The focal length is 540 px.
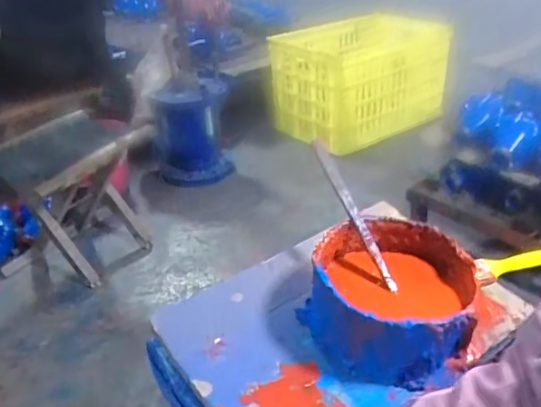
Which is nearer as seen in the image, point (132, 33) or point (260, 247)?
point (260, 247)

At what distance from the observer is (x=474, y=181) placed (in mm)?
990

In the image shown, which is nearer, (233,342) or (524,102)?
(233,342)

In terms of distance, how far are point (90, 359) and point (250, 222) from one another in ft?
1.46

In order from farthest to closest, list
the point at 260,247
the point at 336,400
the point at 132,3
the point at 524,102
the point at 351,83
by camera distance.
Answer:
the point at 132,3 > the point at 351,83 > the point at 260,247 > the point at 524,102 > the point at 336,400

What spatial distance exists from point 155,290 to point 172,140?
49.8 cm

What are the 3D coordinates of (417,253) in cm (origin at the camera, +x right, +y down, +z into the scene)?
(17.0, 5.7, 62.9)

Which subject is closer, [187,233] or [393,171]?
[187,233]

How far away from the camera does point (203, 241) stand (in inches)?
48.17

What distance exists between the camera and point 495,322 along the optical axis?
62.2 cm

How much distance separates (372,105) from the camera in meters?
1.49

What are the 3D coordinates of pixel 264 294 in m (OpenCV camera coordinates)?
(-0.007, 0.108, 0.641)

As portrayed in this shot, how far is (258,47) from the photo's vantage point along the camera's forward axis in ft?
5.89

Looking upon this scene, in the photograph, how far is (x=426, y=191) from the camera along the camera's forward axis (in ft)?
3.60

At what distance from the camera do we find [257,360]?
57.8 cm

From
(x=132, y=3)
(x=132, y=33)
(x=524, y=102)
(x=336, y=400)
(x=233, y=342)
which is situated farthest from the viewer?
(x=132, y=33)

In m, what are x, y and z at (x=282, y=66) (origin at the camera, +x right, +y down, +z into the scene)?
(0.033, -0.366, 1.456)

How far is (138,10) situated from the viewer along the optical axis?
182.4cm

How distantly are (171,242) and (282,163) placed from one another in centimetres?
45.5

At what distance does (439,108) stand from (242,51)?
24.90 inches

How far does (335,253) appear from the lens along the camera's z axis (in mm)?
618

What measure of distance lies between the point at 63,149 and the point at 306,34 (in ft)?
2.29

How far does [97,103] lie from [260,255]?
857mm
